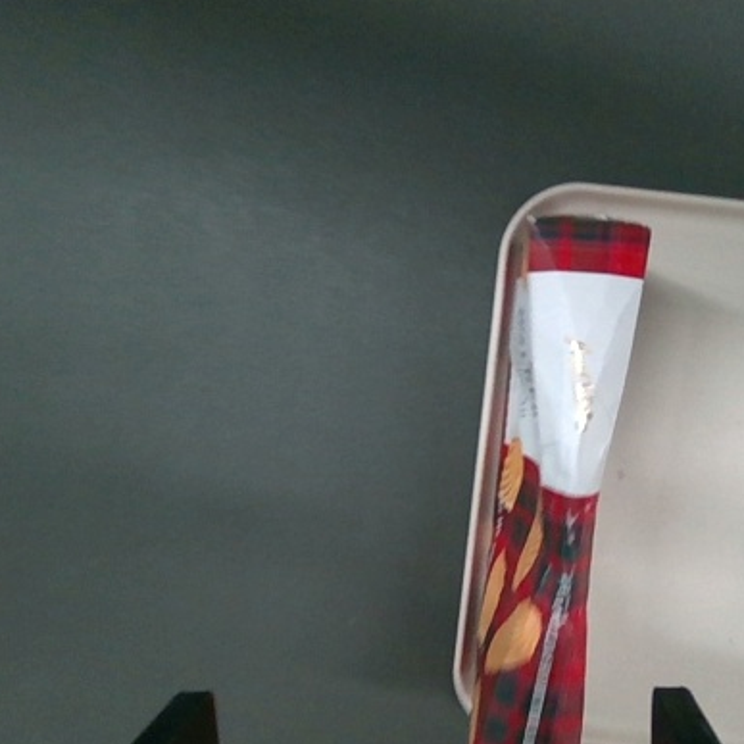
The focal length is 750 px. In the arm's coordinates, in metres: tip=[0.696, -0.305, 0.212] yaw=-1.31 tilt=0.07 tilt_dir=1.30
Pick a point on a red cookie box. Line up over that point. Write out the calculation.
Red cookie box: pixel (550, 504)
Spot straight below the gripper: (481, 514)
Error right in the picture ≈ 0.030 m
Error up in the picture ≈ 0.024 m
Picture right, in the arm's axes = (cos(yaw), sin(yaw)) = (cos(-1.31), sin(-1.31)) = (0.258, -0.966)
Picture up, in the arm's axes = (-sin(yaw), cos(yaw)) = (0.966, 0.258)
Move = error right * picture right + error up * picture up = 0.030 * (0.258, -0.966) + 0.024 * (0.966, 0.258) = (0.031, -0.023) m
New position = tip + move = (0.696, -0.305) + (0.031, -0.023) = (0.727, -0.328) m
Length of the move = sqrt(0.031^2 + (-0.023)^2) = 0.039 m
Lined up already (within 0.02 m)? 0.039 >= 0.02, so no
